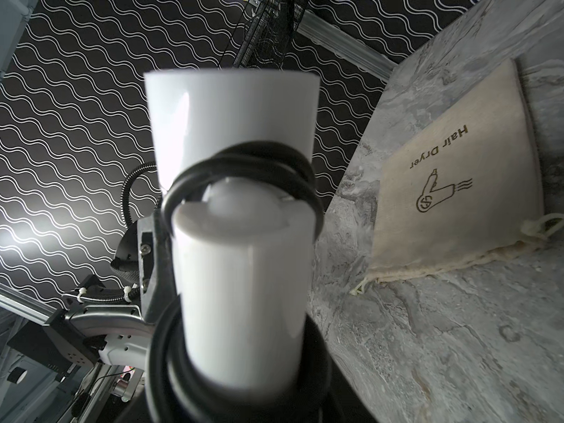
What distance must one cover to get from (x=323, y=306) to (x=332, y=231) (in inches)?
6.73

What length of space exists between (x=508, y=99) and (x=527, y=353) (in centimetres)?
26.0

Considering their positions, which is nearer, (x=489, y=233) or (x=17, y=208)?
(x=489, y=233)

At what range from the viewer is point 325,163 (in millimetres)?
737

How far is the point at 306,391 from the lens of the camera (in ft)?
0.216

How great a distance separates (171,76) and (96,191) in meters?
0.744

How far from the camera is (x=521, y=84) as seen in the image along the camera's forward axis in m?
0.308

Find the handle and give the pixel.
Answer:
(243, 278)

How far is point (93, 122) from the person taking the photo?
1.947 feet

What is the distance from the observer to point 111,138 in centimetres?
60.7

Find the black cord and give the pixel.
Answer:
(239,165)

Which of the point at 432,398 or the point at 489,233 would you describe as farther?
the point at 489,233

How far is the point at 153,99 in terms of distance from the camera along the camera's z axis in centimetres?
6.3

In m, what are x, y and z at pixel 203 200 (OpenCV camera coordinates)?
(-0.021, -0.003, 0.059)

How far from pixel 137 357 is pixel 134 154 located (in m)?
0.495

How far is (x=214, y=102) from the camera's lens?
2.26 inches

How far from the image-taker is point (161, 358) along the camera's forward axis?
60 millimetres

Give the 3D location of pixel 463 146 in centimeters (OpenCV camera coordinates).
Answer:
(23.4, -8.0, 34.2)

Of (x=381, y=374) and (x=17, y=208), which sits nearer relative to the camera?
(x=381, y=374)
